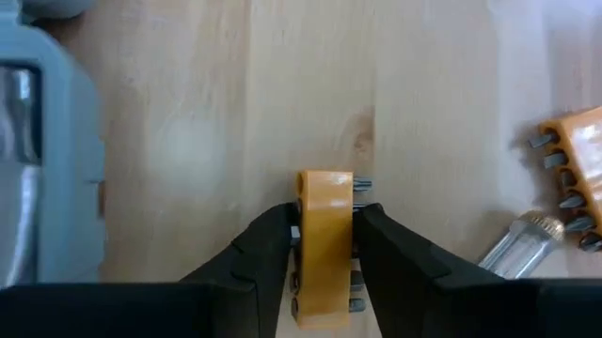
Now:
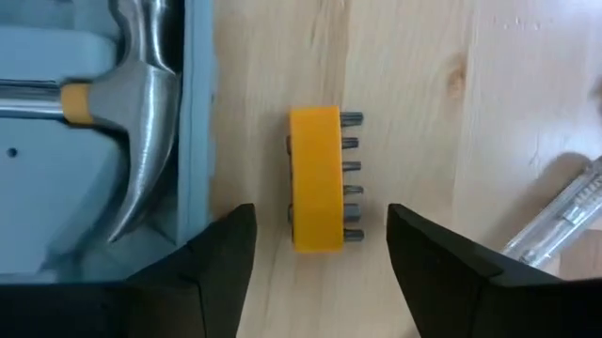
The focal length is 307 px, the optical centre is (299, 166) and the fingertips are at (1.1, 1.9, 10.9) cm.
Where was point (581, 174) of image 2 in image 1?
[507, 232]
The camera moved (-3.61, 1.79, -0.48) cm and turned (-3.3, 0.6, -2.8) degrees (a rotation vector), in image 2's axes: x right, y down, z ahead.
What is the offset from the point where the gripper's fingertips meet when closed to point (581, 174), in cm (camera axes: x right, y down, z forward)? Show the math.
Same point in image 1: (507, 232)
Lens distortion: small
With the camera's turn undone = (507, 232) rotated by (3.3, -0.6, 2.8) degrees = (497, 223)
Shift in x = 497 - 581 = -84 px
Pixels from centre = 497 - 299 = 198 px
Depth = (focal length * move right - pixels from centre * move ahead) / shift = (307 * (-3.61) - 198 * (-0.48)) / (-84) = (-1108.27 - (-95.04)) / (-84) = -1013.23 / (-84) = 12.1 cm
Right of the camera ~ 11.3 cm
Down from the camera ~ 0.3 cm
From the fingertips = (right, down, depth) - fingertips = (11.3, 0.3, 12.1) - (1.1, 1.9, 10.9) = (10.2, -1.6, 1.2) cm
Between the fingers? no
